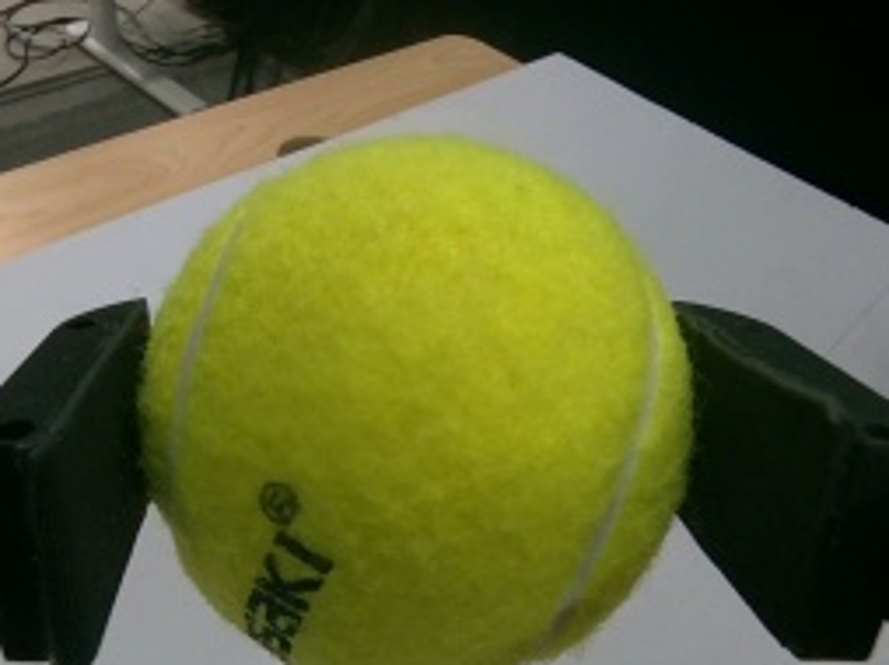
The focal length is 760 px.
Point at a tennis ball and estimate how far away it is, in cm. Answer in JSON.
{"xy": [414, 393], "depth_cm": 6.1}
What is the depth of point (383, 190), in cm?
6.6
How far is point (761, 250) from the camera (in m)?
0.464
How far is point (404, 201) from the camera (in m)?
0.065
